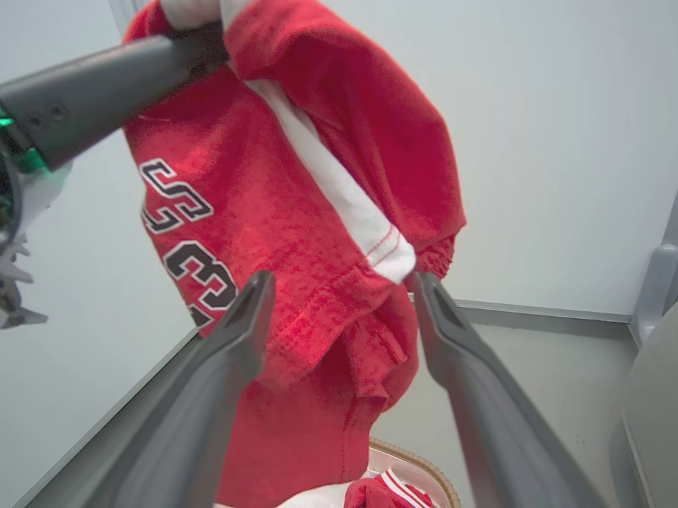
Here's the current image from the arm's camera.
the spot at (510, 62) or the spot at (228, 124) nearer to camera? The spot at (228, 124).
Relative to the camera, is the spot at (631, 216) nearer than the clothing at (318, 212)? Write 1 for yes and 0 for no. 0
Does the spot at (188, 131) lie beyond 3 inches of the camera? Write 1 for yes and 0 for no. 1
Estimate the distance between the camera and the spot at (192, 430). 2.4 inches.
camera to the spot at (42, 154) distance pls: 3.7 inches.
